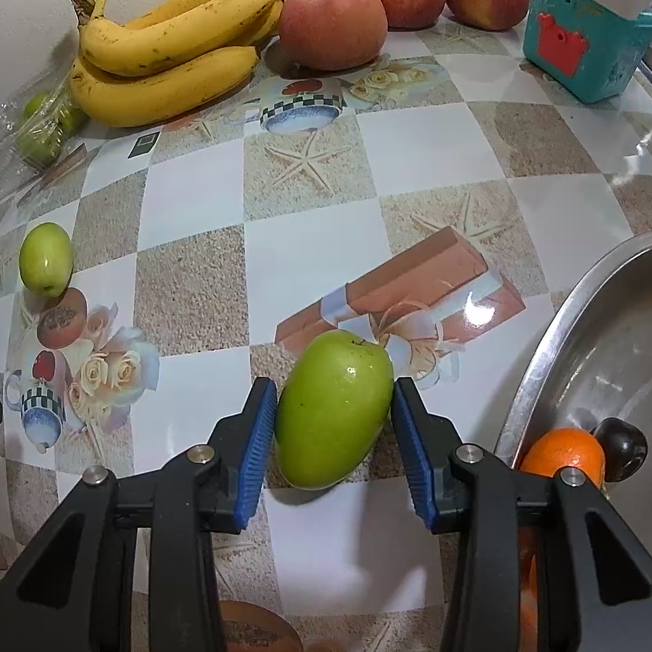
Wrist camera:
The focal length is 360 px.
### If you push the steel bowl @ (617, 351) toward the centre of the photo, on which side of it are you, right or left?
right

### If the steel bowl @ (617, 351) must end up exactly halfway across the photo, which way does it travel, right or left?
left

